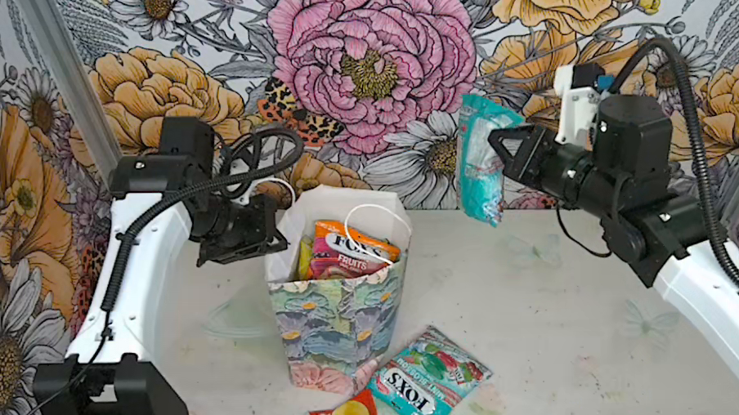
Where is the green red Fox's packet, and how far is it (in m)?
(427, 381), 0.968 m
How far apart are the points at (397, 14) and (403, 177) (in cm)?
32.8
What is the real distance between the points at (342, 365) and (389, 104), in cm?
46.5
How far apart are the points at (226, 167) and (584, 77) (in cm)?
44.0
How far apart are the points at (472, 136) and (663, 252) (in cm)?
31.9
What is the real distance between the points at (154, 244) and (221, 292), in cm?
56.1
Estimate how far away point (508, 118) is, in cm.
75.3
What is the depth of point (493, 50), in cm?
101.1
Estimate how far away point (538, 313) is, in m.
1.092
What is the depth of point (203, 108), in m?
1.090
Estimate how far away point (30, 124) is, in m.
0.931
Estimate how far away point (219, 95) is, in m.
1.069
